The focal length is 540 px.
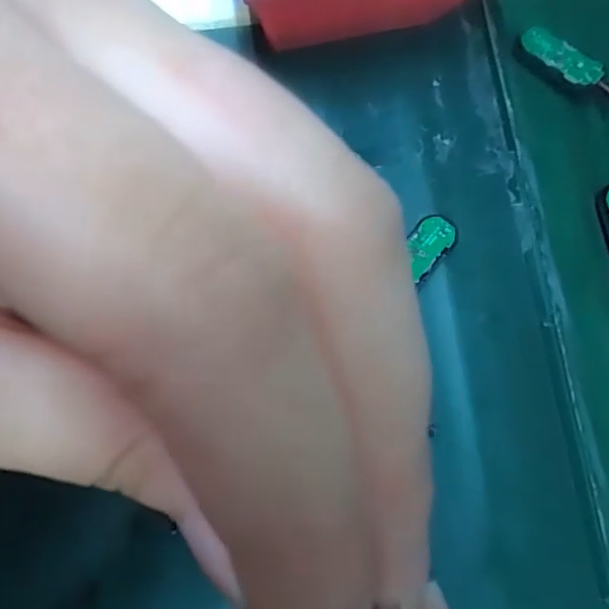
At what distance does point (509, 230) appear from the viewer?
27.1 centimetres

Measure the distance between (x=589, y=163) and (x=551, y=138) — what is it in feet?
0.077

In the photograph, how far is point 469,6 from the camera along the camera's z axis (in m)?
0.286

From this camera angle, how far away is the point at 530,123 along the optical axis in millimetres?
296

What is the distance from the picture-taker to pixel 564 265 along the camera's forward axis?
11.13 inches

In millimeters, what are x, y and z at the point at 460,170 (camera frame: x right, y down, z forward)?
(77, -67, 274)

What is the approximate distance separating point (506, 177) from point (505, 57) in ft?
0.240

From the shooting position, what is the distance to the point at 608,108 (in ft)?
0.966

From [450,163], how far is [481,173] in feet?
0.052

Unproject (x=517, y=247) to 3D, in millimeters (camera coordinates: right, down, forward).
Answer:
(102, -28, 270)

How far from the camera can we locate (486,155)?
0.910 feet

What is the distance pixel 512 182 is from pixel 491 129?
0.095ft

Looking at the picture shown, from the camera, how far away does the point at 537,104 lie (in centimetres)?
29.7

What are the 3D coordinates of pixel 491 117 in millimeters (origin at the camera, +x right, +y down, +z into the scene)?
(94, -95, 280)

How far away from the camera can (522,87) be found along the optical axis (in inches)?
11.69

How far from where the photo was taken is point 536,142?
0.295 m
